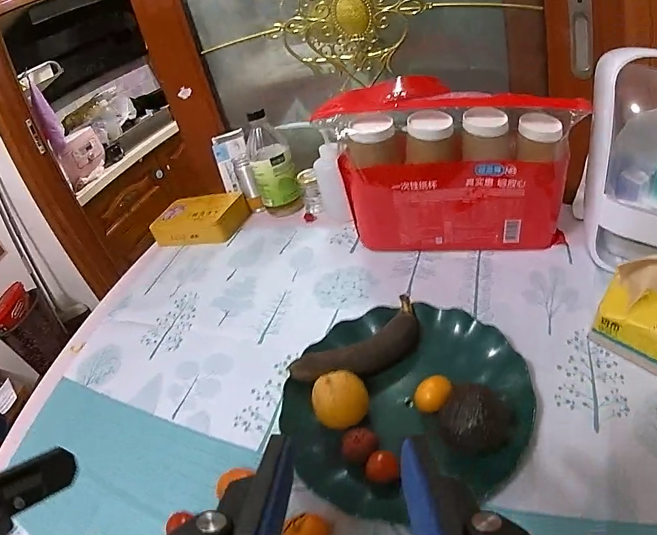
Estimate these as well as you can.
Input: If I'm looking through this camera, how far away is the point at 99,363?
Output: 51.9 cm
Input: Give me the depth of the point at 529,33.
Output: 47.3 cm
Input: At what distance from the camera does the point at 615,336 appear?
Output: 33.2 cm
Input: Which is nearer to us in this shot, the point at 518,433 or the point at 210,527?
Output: the point at 210,527
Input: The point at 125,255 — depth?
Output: 146.1 cm
